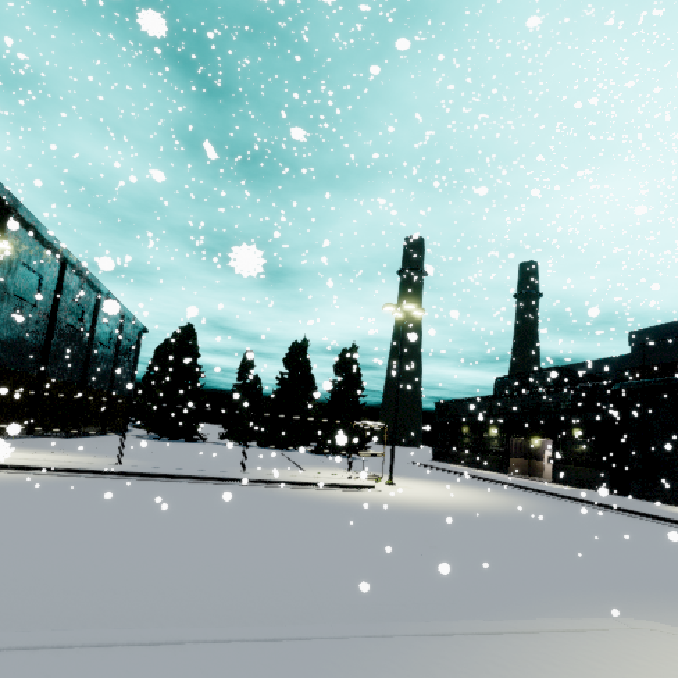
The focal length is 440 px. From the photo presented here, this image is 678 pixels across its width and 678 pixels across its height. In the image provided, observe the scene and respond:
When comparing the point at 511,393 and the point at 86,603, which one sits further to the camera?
the point at 511,393

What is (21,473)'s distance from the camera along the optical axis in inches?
705

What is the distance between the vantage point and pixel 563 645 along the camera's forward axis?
5.07m

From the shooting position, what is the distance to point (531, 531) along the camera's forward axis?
13754 mm

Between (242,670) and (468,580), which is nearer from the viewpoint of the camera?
(242,670)

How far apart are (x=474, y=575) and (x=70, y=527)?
903 centimetres

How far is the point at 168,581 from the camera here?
7220 millimetres

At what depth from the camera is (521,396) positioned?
3986 centimetres

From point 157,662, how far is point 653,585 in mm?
9848

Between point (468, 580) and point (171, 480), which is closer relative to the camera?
point (468, 580)

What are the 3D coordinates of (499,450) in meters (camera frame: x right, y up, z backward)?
(15.97, -11.22, -42.11)

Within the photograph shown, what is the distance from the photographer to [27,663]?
4.15 m

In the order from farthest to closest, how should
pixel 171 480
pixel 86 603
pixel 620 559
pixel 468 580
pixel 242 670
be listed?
pixel 171 480 > pixel 620 559 > pixel 468 580 > pixel 86 603 > pixel 242 670

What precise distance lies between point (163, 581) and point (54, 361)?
41713 millimetres

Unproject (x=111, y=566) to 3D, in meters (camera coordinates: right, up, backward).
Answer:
(-3.94, -4.02, -7.81)

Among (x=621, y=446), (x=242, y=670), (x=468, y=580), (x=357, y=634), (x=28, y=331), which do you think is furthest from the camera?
(x=28, y=331)

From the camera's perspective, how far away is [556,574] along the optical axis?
356 inches

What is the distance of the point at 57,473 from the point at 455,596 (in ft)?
56.5

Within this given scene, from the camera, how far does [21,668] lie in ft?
13.3

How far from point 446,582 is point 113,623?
5.57 meters

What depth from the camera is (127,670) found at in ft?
13.4

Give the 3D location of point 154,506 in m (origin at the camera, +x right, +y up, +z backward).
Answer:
(-5.44, -5.08, -13.39)

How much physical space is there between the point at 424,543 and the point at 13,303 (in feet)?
116
